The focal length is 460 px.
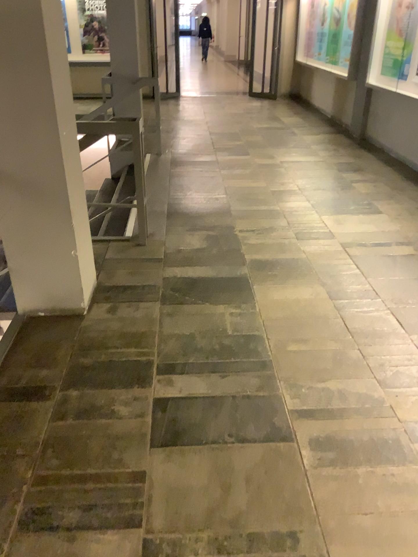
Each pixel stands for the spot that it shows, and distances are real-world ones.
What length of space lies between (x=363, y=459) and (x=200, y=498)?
647 mm

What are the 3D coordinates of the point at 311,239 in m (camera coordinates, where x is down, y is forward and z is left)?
(-0.26, 3.63, -0.81)

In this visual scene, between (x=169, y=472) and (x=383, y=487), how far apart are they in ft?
2.54

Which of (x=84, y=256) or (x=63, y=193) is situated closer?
(x=63, y=193)

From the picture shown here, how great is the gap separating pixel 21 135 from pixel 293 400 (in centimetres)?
175

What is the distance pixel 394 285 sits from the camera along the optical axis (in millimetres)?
2977

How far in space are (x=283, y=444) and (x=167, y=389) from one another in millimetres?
571

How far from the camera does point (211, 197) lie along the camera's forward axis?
4477mm

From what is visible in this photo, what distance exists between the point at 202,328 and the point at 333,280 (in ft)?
3.37

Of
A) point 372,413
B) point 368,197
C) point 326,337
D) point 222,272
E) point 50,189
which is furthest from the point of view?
point 368,197

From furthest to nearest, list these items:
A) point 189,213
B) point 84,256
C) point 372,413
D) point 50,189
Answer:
point 189,213, point 84,256, point 50,189, point 372,413

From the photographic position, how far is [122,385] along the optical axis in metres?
2.13

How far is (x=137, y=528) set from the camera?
1.52m

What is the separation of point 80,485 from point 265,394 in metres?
0.86

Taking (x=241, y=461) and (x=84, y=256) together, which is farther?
(x=84, y=256)

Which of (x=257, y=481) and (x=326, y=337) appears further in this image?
(x=326, y=337)

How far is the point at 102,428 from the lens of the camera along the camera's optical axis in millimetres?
1899

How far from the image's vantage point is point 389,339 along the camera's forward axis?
2463 millimetres

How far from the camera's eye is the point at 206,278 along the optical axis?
9.97 feet

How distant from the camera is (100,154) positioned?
277cm

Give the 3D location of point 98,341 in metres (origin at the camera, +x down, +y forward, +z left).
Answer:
(0.36, 2.44, 0.58)

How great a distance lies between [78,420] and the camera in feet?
6.36

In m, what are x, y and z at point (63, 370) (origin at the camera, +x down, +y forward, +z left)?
(0.47, 2.22, 0.70)
